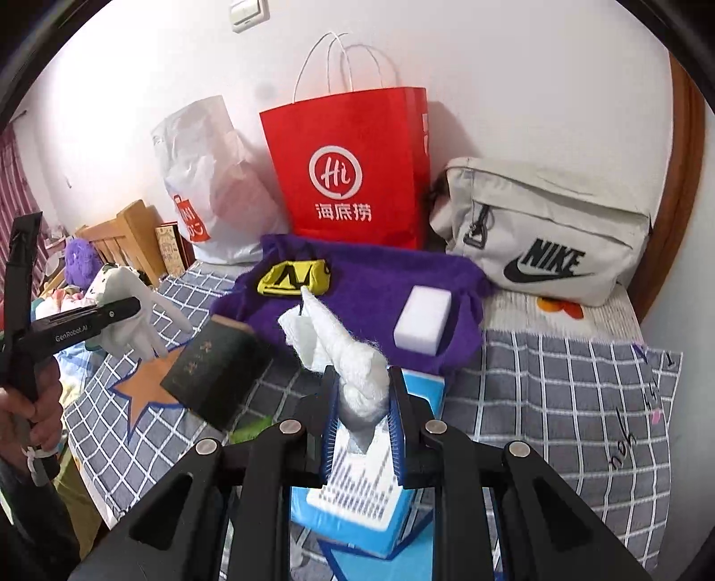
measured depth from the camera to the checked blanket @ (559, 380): 25.8cm
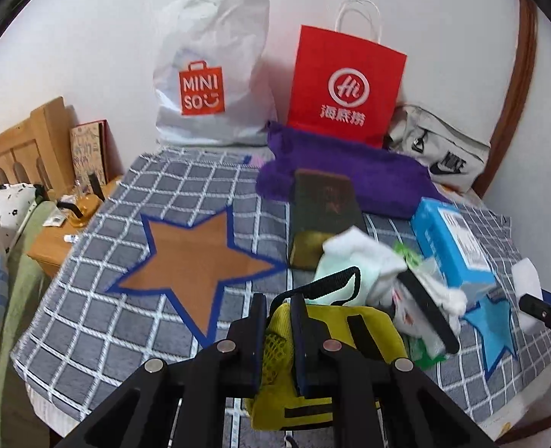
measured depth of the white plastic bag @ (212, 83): 33.8cm
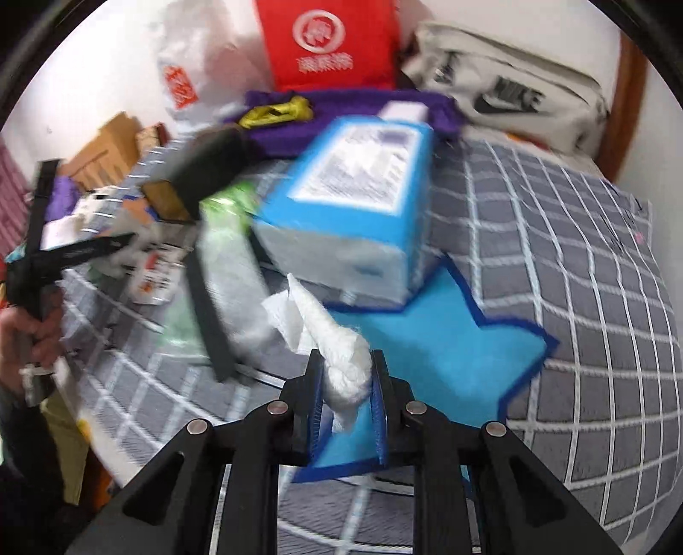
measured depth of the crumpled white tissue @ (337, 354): 10.1cm
